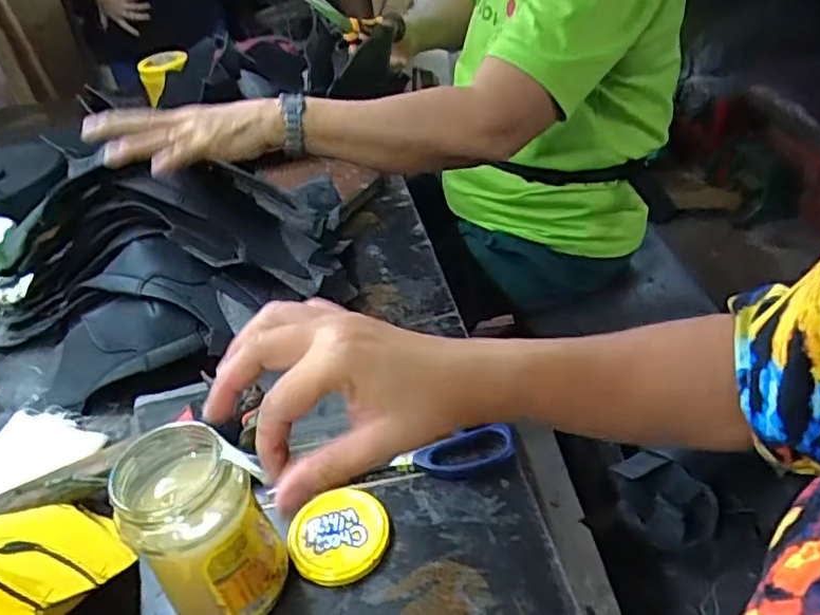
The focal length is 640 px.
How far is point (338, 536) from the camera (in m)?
0.448
